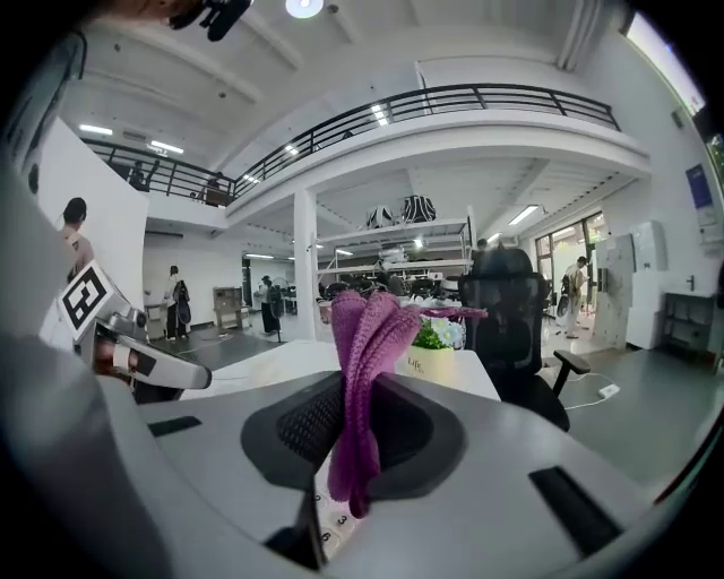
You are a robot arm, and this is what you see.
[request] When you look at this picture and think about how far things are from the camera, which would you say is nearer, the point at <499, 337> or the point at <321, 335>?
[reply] point at <499, 337>
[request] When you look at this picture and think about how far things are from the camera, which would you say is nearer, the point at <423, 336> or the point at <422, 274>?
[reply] point at <423, 336>
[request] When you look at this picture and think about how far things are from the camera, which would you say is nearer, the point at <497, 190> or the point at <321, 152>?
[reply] point at <321, 152>
